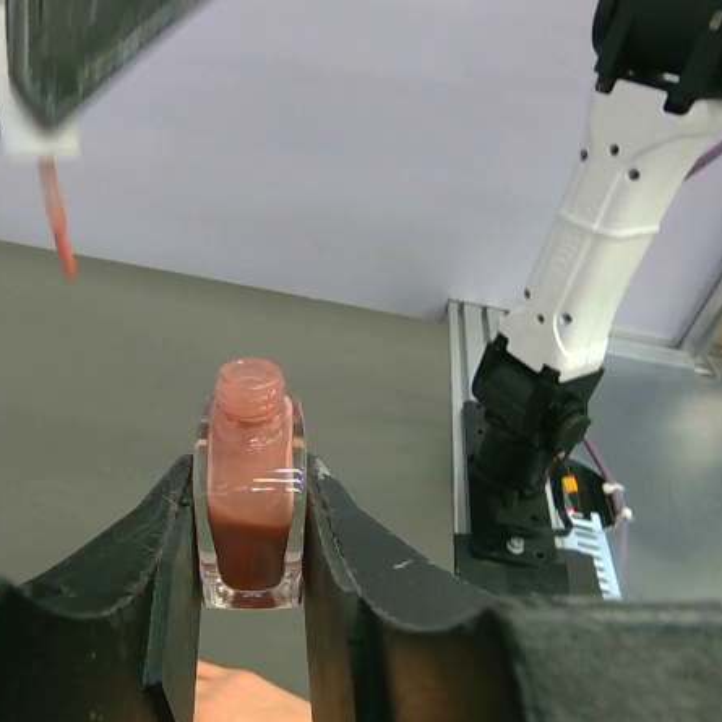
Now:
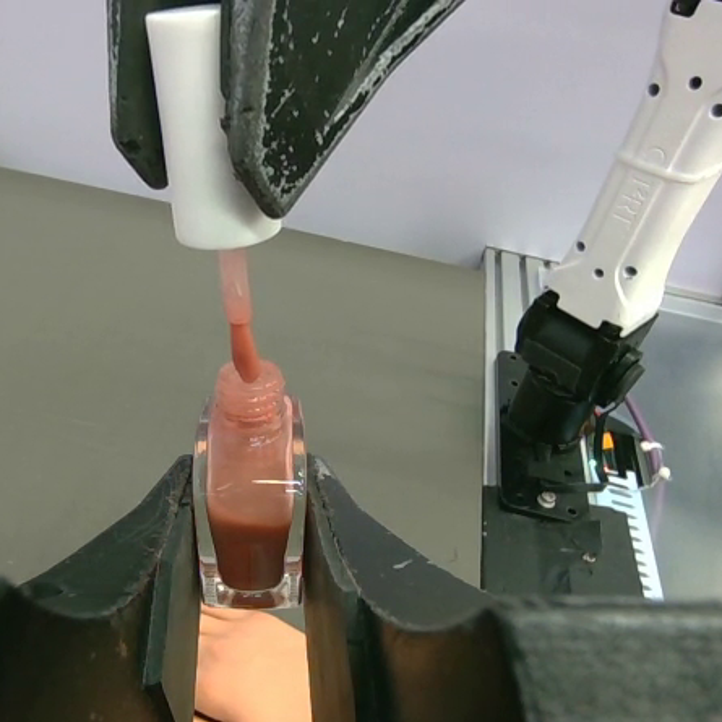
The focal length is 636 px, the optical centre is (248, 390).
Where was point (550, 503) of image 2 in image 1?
[519, 549]
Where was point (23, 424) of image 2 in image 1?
[4, 490]
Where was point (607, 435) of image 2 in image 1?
[571, 478]
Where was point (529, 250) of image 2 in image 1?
[490, 301]
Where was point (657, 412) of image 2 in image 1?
[617, 454]
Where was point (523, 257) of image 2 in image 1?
[484, 308]
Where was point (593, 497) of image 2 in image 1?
[559, 541]
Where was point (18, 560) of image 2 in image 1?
hidden
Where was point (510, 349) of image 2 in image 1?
[473, 398]
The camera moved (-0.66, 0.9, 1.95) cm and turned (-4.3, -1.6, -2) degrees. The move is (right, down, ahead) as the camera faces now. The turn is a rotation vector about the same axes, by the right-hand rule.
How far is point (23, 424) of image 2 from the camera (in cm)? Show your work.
Match in image 1: (4, 490)
Lens distortion: small
Corrected for the turn = (4, 490) rotated by (4.3, 1.6, 2) degrees = (24, 433)
Shift in y = 433 - 424 = 9 px, too small to triangulate
Depth by eye: about 52.4 cm
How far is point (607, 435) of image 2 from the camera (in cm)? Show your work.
Match in image 1: (571, 478)
Lens distortion: small
Corrected for the turn = (571, 478) rotated by (4.3, 1.6, 2) degrees = (588, 442)
Shift in x = 588 - 607 = -19 px
Pixels from centre = 588 - 248 = 340 px
Depth = (focal length * move right - pixels from centre * move ahead) / shift = (636 * (-0.66) - 340 * 1.95) / (-19) = (-419.76 - 663) / (-19) = -1082.76 / (-19) = 57.0 cm
